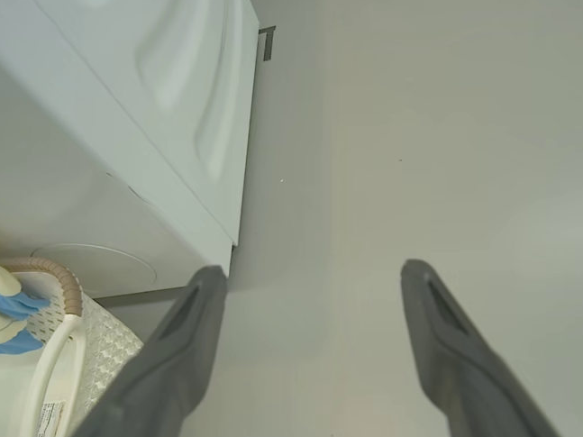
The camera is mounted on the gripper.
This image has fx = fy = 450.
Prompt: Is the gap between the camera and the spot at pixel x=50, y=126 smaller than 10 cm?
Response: No

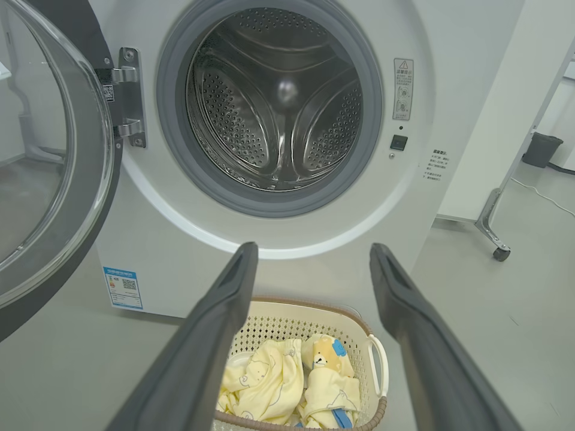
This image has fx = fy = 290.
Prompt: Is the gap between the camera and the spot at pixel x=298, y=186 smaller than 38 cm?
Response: No

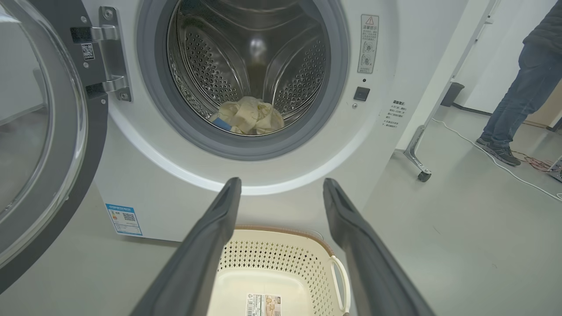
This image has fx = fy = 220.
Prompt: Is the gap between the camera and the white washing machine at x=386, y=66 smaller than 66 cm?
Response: Yes

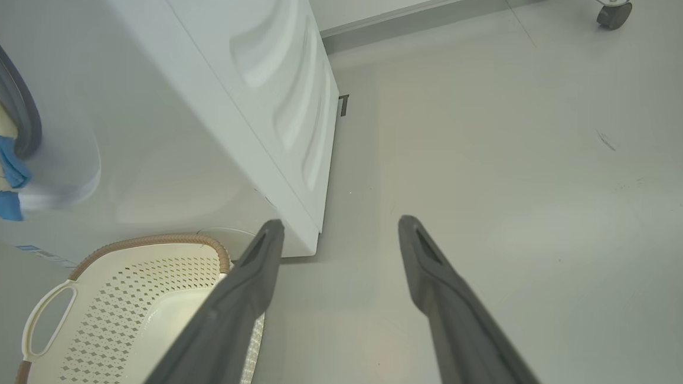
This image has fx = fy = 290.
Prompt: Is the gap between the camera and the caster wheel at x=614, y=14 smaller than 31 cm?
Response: No

